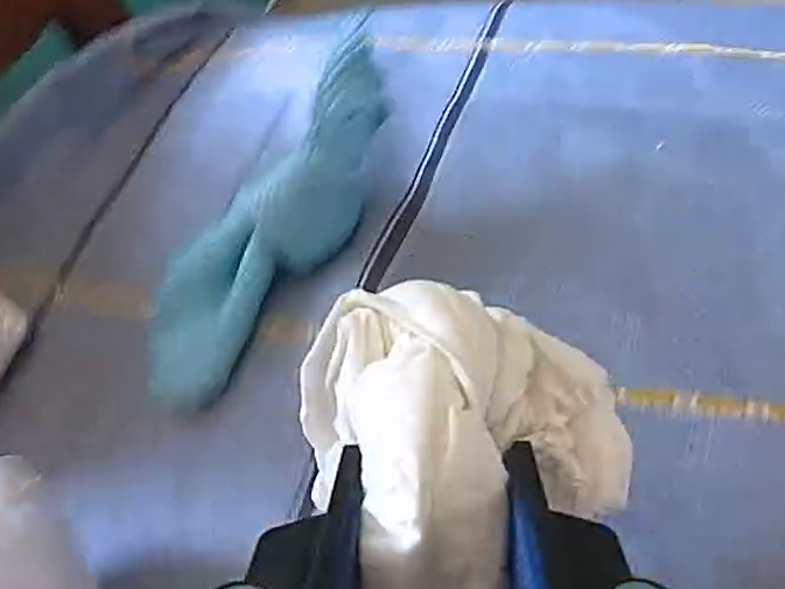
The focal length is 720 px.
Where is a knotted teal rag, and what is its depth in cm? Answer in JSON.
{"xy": [265, 240], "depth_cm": 24.3}
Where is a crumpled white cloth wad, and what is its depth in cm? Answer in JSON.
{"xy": [463, 427], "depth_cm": 10.5}
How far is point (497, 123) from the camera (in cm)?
27.6
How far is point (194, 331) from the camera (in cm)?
23.7
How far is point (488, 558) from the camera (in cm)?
10.0
